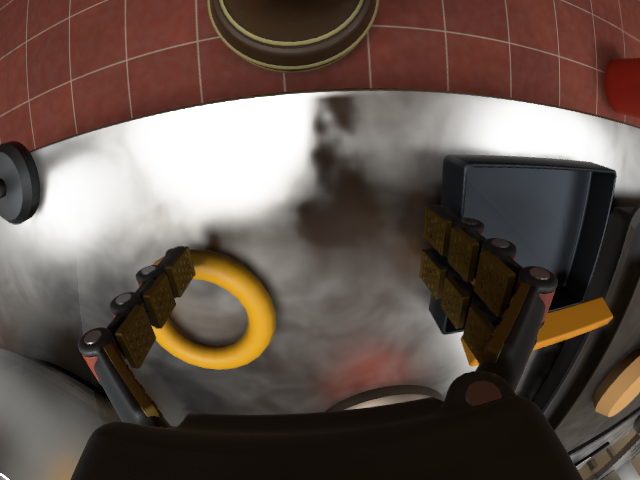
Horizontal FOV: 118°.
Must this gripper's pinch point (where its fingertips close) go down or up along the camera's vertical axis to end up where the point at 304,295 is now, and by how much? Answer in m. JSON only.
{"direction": "down", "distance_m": 0.032}

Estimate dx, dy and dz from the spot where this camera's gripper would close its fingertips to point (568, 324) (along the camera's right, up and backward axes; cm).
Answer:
(18.2, -5.3, 0.6)

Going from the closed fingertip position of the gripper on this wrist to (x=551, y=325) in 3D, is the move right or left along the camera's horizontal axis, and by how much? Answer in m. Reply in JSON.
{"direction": "right", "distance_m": 0.165}

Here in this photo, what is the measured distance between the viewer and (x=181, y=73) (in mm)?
926

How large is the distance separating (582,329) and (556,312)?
26 millimetres

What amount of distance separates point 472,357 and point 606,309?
0.443 feet

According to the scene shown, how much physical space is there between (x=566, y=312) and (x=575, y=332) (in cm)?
1.7

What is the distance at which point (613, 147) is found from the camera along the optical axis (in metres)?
0.176

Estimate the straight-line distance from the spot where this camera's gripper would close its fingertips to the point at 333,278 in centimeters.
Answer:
4.8

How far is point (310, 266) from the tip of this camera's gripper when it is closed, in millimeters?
38

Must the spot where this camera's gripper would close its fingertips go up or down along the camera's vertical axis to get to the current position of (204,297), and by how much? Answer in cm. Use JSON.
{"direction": "down", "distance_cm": 3.5}

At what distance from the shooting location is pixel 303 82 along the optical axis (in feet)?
3.194

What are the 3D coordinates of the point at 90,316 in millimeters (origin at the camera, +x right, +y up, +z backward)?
(-203, -68, -217)

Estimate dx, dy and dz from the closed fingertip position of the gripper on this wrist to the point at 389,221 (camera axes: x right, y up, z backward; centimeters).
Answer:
(5.2, 1.8, -2.6)

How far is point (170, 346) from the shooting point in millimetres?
206

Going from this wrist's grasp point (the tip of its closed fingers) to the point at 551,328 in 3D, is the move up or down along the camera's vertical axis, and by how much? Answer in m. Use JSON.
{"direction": "down", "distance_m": 0.053}

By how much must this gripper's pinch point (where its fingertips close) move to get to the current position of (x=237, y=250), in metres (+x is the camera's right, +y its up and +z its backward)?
(-0.047, 0.000, -0.029)

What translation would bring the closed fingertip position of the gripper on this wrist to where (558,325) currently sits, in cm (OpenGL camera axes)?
(17.2, -5.2, 0.5)

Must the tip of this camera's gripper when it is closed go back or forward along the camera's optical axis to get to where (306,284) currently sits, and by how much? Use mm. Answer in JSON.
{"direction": "forward", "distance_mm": 42}

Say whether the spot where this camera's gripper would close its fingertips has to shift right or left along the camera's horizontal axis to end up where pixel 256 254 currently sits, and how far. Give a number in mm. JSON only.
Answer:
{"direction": "left", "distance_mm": 34}
